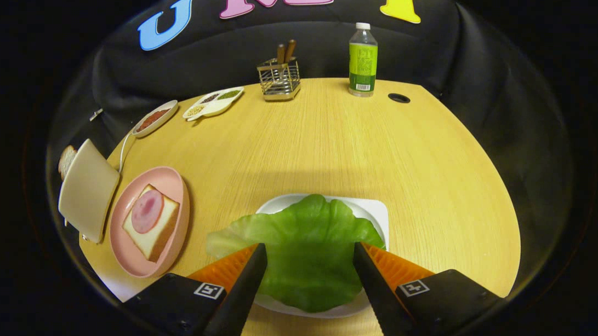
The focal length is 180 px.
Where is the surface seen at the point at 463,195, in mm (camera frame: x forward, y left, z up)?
(165, -224, -41)

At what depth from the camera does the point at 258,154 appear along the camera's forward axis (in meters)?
0.275

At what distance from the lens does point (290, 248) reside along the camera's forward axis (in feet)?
0.466

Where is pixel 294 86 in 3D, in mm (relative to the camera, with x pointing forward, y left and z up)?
(383, 15, 219)

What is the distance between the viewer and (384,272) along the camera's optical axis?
0.085 m

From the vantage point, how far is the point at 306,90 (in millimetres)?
430

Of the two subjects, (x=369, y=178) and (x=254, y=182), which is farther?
(x=254, y=182)

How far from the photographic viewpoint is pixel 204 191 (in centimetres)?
23.6

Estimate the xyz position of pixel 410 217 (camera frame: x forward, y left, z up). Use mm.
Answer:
(166, -123, -63)

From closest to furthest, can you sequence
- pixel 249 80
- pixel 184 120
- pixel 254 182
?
pixel 254 182, pixel 184 120, pixel 249 80

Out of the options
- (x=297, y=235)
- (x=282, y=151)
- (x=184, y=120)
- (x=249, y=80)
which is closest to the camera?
(x=297, y=235)

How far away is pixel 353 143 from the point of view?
10.33 inches

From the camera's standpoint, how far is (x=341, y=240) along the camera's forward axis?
14.2cm

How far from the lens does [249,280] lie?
0.091 meters

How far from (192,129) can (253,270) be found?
1.357 ft

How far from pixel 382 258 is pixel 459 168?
0.226 m

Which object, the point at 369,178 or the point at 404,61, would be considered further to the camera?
the point at 404,61

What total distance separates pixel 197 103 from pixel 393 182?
1.896 feet

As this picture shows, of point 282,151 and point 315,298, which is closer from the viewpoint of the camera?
point 315,298

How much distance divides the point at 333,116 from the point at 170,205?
317mm

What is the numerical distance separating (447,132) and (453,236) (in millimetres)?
244

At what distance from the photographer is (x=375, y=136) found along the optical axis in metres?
0.269

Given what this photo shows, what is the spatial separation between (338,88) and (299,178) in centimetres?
33.2
